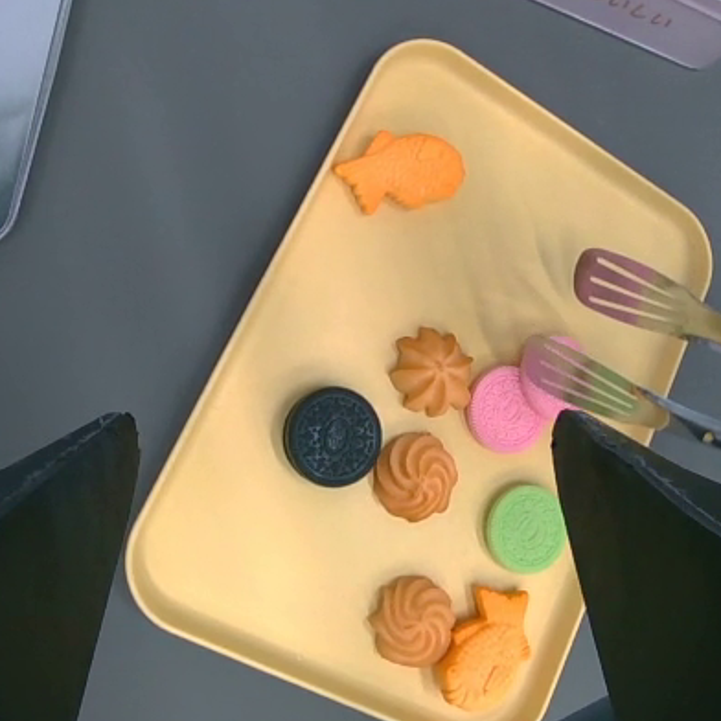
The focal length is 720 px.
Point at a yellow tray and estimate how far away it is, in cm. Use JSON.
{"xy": [262, 565], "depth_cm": 32.5}
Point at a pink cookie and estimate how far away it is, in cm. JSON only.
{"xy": [503, 420], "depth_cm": 35.9}
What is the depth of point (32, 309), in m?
0.304
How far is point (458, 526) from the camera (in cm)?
35.5
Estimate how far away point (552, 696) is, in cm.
36.8
